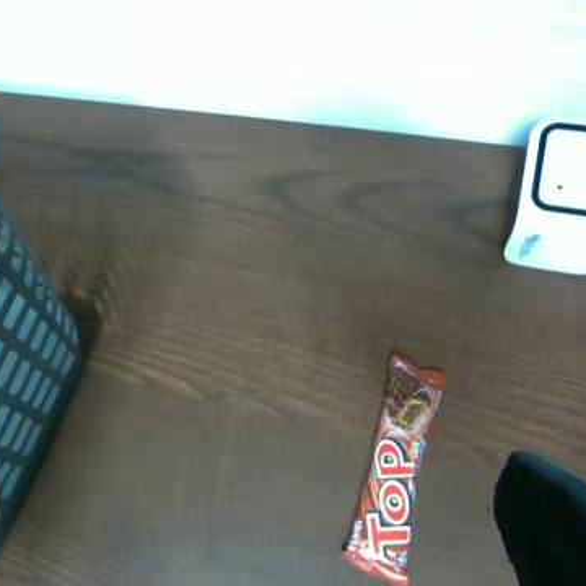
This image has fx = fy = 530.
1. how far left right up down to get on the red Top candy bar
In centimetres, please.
11 centimeters right and 28 centimeters down, roughly.
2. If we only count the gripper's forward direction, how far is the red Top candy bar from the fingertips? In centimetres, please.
The red Top candy bar is 22 centimeters ahead.
